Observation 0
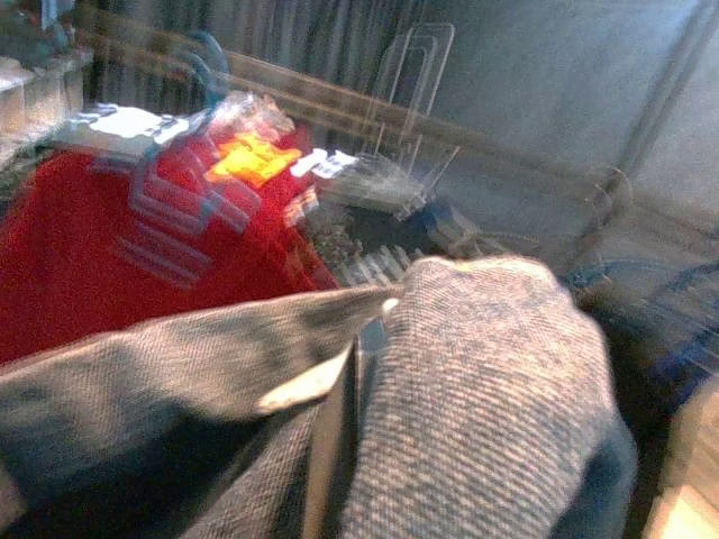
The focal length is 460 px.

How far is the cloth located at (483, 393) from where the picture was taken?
About 0.060 metres.
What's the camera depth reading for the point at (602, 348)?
0.075 metres from the camera.
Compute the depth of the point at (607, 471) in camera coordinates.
That's 0.074 metres.
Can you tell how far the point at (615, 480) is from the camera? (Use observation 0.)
The point at (615, 480) sits about 0.081 metres away.
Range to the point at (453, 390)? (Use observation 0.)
About 0.061 metres.
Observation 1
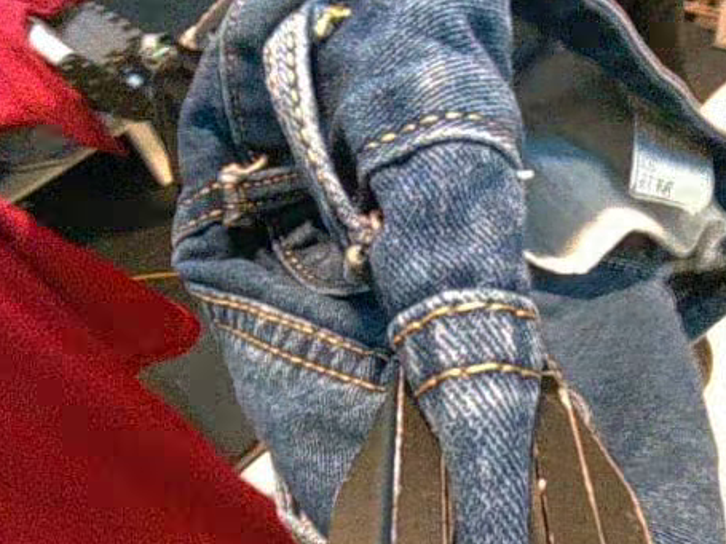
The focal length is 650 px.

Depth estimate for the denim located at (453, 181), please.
I'd say 0.088 metres.
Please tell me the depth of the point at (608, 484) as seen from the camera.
About 0.072 metres.
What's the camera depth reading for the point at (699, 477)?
About 0.129 metres.
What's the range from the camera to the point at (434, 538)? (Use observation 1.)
That's 0.067 metres.
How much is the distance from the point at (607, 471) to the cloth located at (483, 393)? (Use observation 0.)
My estimate is 0.033 metres.
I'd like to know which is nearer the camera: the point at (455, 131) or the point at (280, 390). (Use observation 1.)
Pretty sure it's the point at (455, 131).
